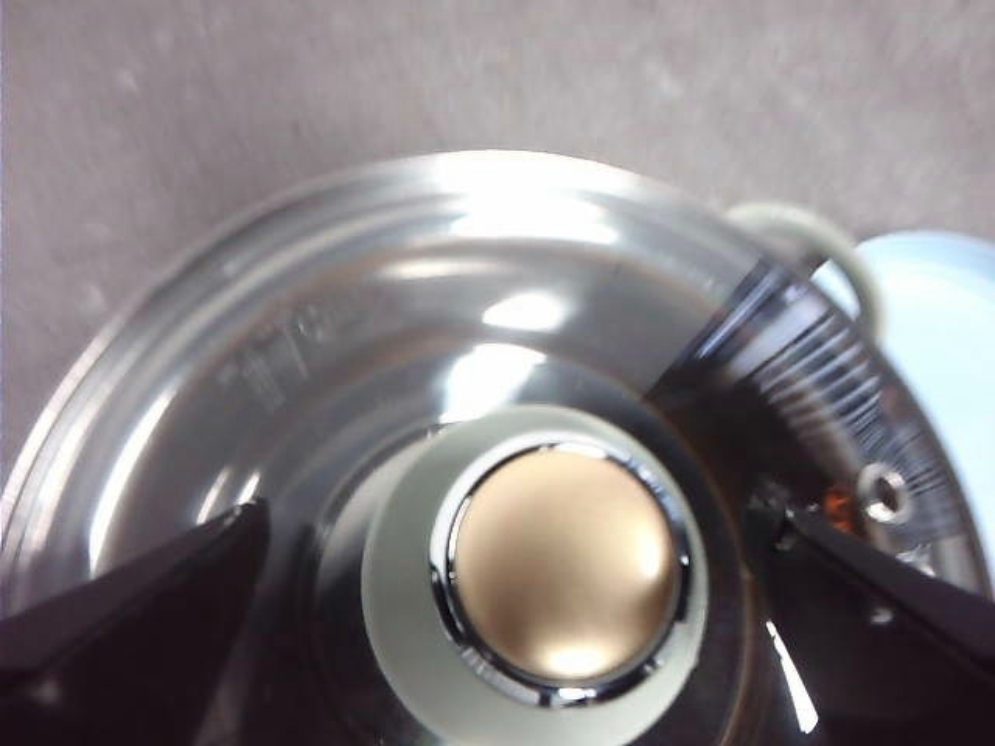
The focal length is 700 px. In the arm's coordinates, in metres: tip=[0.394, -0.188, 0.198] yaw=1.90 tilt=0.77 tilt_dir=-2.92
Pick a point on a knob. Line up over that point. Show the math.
Knob: at (568, 568)
Where the gripper would land: (508, 516)
Error right in the picture ≈ 0.007 m
Error up in the picture ≈ -0.012 m
Picture right, in the arm's axes = (cos(yaw), sin(yaw)) = (cos(1.90), sin(1.90)) = (-0.323, 0.946)
Picture up, in the arm's axes = (-sin(yaw), cos(yaw)) = (-0.946, -0.323)
Move = error right × picture right + error up × picture up = 0.007 × (-0.323, 0.946) + (-0.012) × (-0.946, -0.323) = (0.009, 0.010) m
Target = tip + move = (0.394, -0.188) + (0.009, 0.010) = (0.403, -0.178) m
Length of the move = √(0.009² + 0.010²) = 0.013 m
Lined up to begin with (within 0.02 m)? 0.013 < 0.02, so yes
